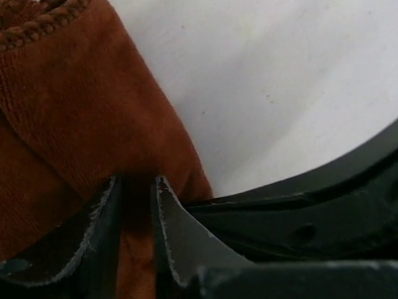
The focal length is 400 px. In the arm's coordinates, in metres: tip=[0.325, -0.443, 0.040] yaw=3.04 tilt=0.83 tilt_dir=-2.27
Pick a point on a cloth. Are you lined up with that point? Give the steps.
Cloth: at (31, 122)
Where the gripper would land if lowered straight down: (135, 179)
Gap right in the image: about -0.037 m
Gap up in the image: about 0.024 m
Image right, in the arm's axes = (cos(yaw), sin(yaw)) = (cos(3.04), sin(3.04)) = (-0.995, 0.101)
Image up, in the arm's axes = (-sin(yaw), cos(yaw)) = (-0.101, -0.995)
Move = gap right * image right + gap up * image up = -0.037 * (-0.995, 0.101) + 0.024 * (-0.101, -0.995) = (0.034, -0.028) m
Goal = tip + move = (0.325, -0.443) + (0.034, -0.028) = (0.359, -0.471) m
Length of the move = sqrt(0.034^2 + (-0.028)^2) = 0.044 m
Lined up (within 0.02 m)? 0.044 >= 0.02, so no
